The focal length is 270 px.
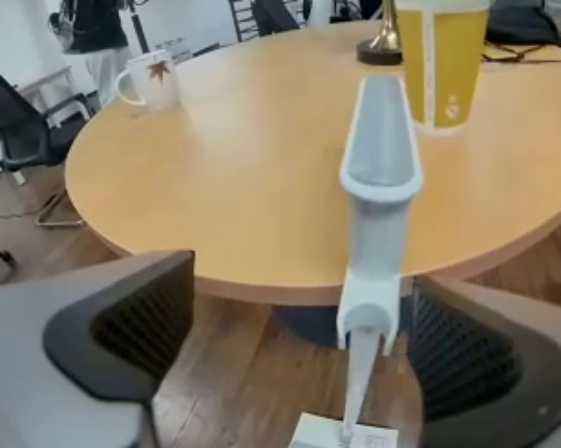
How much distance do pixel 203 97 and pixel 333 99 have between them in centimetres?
22.4

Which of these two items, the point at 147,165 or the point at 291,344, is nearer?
the point at 147,165

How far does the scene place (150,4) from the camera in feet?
10.36

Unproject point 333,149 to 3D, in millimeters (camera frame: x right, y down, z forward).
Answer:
(46, -63, 229)

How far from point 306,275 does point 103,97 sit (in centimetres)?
225.1

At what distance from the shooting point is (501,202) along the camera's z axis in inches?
5.87

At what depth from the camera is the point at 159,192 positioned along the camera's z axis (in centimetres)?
23.4

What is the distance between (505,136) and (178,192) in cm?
28.8

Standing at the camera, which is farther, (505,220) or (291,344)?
(291,344)

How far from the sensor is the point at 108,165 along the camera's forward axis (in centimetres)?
29.5

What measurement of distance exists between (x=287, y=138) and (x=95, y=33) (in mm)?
2010

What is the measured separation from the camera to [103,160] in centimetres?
30.9

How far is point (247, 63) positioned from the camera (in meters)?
0.53

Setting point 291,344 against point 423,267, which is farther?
point 291,344

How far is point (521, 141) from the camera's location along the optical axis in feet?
0.58

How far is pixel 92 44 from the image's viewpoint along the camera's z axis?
1.39 metres

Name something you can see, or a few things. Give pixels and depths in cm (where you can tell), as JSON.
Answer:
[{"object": "yellow cup", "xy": [439, 48], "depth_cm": 15.5}, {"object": "handle", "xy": [377, 196]}]

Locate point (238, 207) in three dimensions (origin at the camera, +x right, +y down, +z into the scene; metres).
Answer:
(-0.031, -0.011, 0.202)
